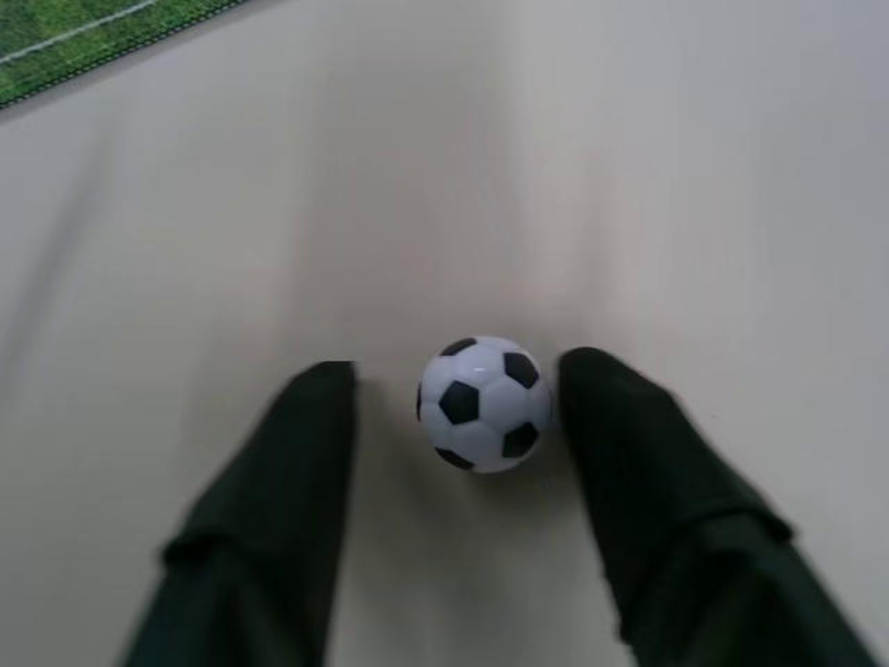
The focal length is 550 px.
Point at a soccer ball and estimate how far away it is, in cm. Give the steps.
Position in the image: (486, 405)
Edges: (449, 345), (519, 463)
Span in pixels = sqrt((519 - 449)^2 + (463 - 345)^2) = 137 px
Real span: about 2.2 cm
Distance from the camera = focal length * real span / span in pixels = 550 * 2.2 / 137 = 8.8 cm
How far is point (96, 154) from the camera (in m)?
0.126
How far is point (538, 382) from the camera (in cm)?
8.9
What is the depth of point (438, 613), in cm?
8.2
